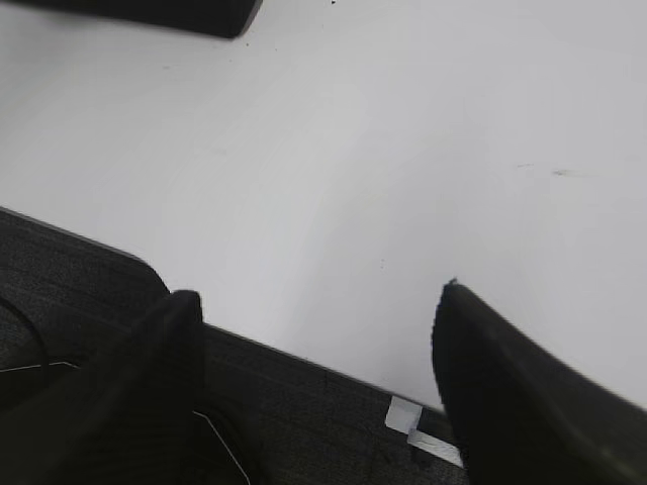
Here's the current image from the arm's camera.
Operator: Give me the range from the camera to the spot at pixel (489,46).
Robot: 381mm
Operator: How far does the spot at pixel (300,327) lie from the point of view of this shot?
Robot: 312mm
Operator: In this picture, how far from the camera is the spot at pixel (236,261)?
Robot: 323mm
